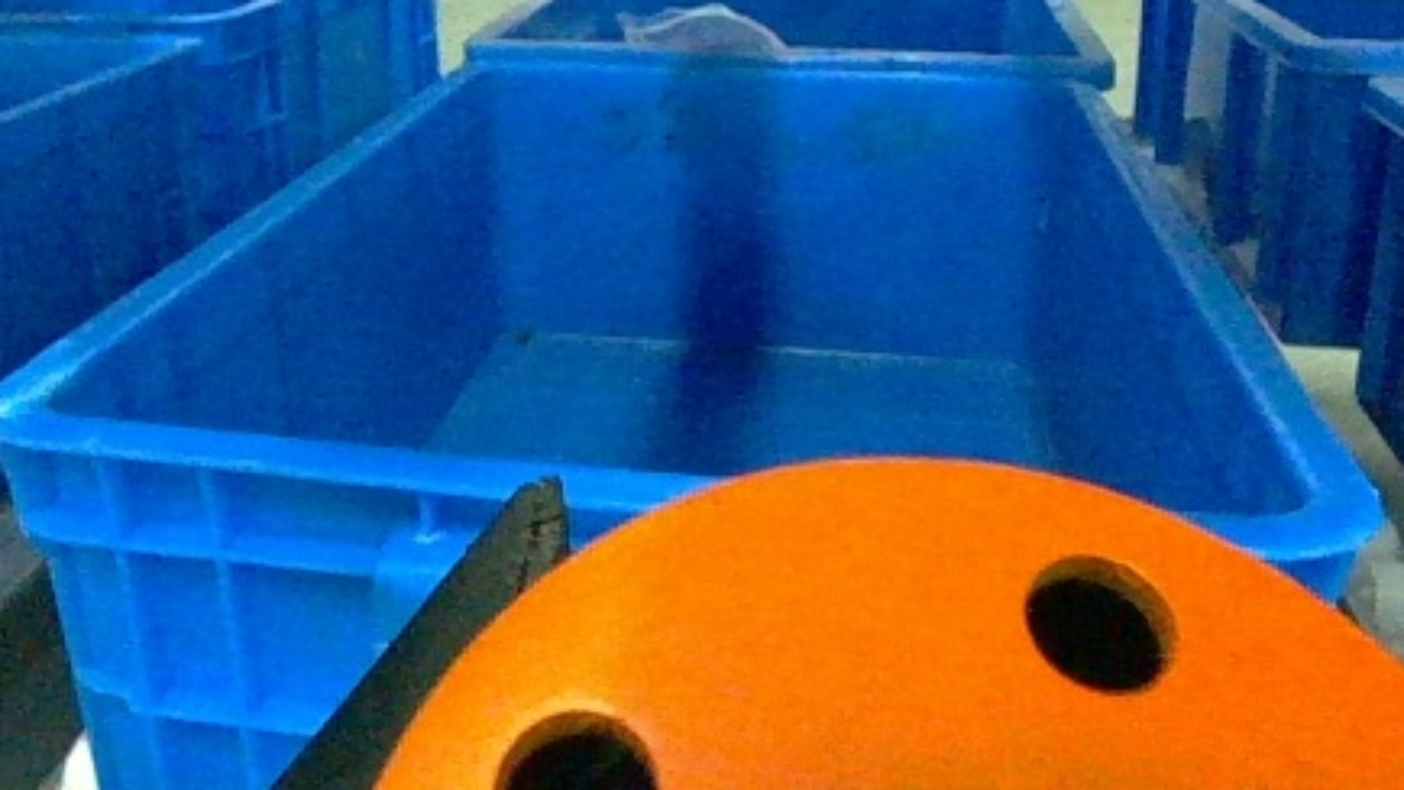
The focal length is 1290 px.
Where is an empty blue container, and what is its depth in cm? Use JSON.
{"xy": [247, 451], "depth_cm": 29.3}
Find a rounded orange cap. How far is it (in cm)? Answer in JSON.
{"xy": [955, 743], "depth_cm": 6.6}
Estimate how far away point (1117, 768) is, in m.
0.064
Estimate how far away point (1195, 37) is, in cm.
93.4
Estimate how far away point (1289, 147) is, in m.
0.702
